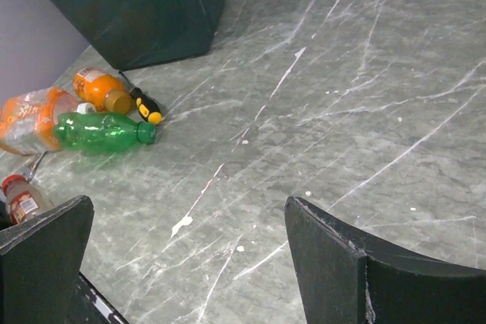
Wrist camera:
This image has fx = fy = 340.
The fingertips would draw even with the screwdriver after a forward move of 31.9 cm.
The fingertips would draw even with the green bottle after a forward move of 27.9 cm.
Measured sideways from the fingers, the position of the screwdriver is 7.8 cm to the left.
